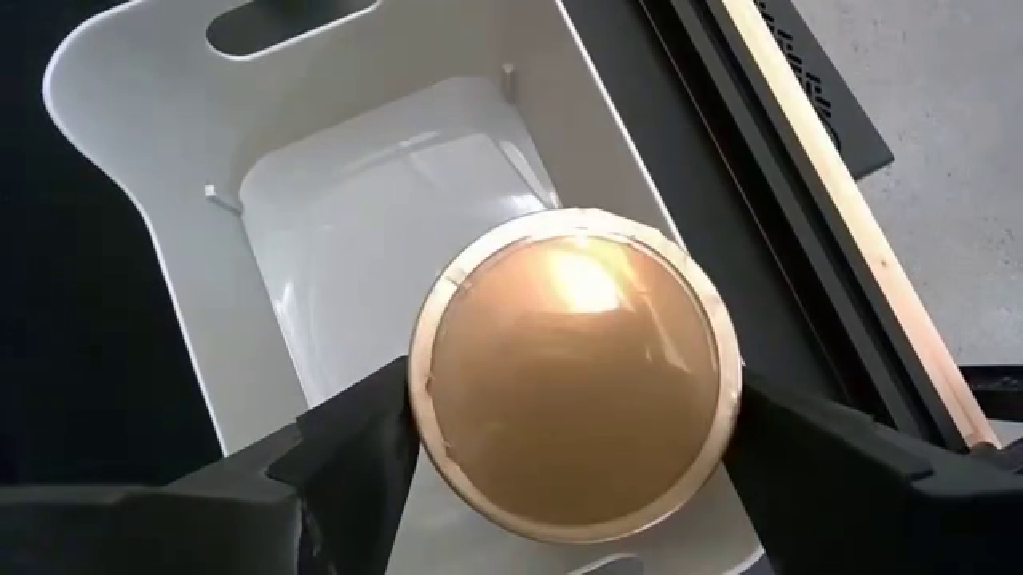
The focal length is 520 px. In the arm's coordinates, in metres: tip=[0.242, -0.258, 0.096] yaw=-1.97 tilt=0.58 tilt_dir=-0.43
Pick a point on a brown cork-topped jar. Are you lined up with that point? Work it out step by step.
Brown cork-topped jar: pixel (577, 376)
Spot straight below the gripper: (567, 376)
Offset right in the picture ~ -0.002 m
Offset up in the picture ~ -0.001 m
Picture right, in the arm's axes = (cos(yaw), sin(yaw)) = (cos(-1.97), sin(-1.97)) = (-0.389, -0.921)
Picture up, in the arm's axes = (-sin(yaw), cos(yaw)) = (0.921, -0.389)
Move = offset right * picture right + offset up * picture up = -0.002 * (-0.389, -0.921) + (-0.001) * (0.921, -0.389) = (0.000, 0.002) m
New position = tip + move = (0.242, -0.258) + (0.000, 0.002) = (0.242, -0.256) m
Distance to move = sqrt(0.000**2 + 0.002**2) = 0.002 m
Lined up (within 0.02 m)? 0.002 < 0.02, so yes
